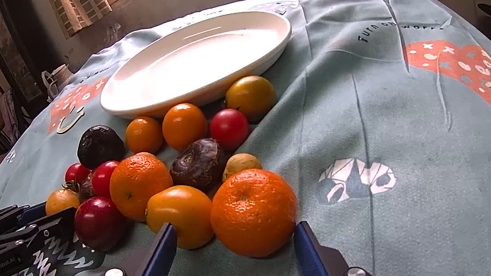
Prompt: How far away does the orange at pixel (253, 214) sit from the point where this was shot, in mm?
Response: It's 111 millimetres away.

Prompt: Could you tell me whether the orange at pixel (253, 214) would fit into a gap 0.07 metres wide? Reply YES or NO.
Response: YES

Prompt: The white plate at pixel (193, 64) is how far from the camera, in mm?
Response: Close to 307 millimetres.

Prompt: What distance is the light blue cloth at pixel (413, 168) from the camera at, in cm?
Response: Roughly 11.3 centimetres.

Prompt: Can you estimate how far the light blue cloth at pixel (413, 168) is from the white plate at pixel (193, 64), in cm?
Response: Roughly 28.6 centimetres.

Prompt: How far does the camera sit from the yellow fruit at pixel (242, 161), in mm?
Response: Maybe 154 millimetres.

